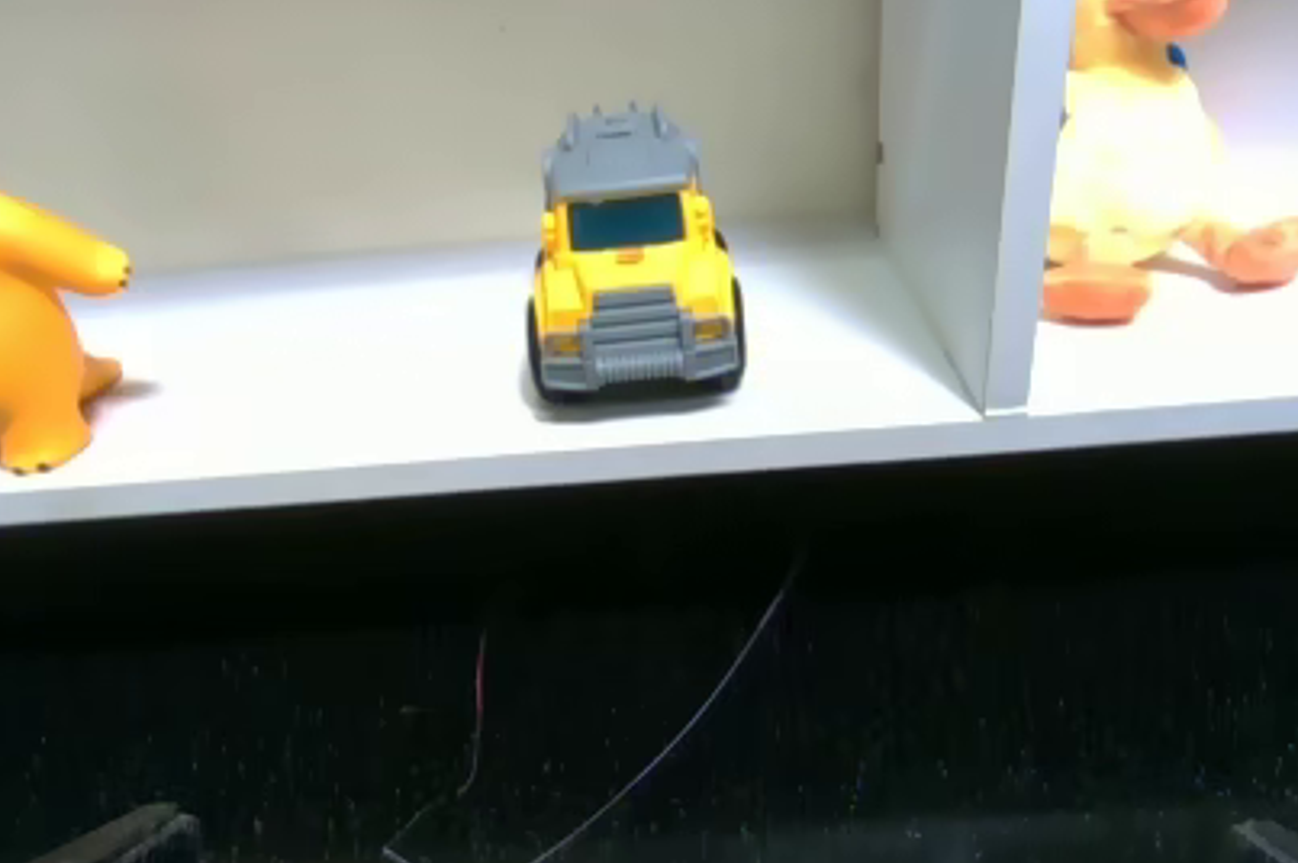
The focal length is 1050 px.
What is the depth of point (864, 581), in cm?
39.7
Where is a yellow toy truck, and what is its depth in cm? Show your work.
Position in the image: (639, 291)
Opposite edges: (621, 114), (638, 381)
Size in the image = sqrt((638 - 621)**2 + (381 - 114)**2) = 268 px
Physical size ~ 7.2 cm
Depth = focal length * physical size / size in the image = 1050 * 7.2 / 268 = 28.2 cm
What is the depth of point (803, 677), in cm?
35.2
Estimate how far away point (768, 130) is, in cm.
43.4
